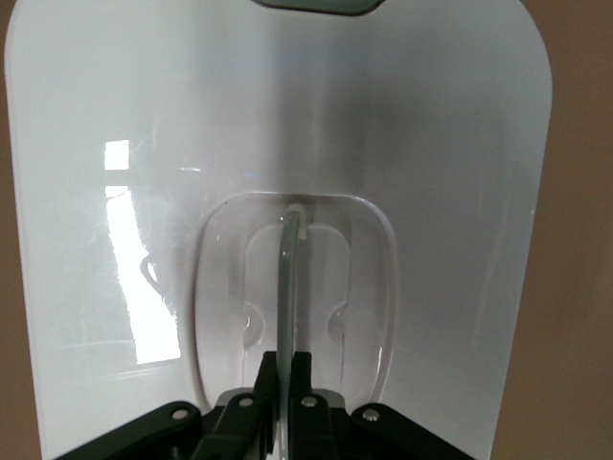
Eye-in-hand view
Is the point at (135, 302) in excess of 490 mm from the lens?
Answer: no
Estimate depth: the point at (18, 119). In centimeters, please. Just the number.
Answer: 18.0
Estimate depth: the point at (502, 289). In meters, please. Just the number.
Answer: 0.244
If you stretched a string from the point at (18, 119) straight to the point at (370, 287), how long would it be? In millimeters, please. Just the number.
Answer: 205
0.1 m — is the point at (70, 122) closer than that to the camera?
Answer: no
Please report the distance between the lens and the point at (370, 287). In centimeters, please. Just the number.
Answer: 22.6
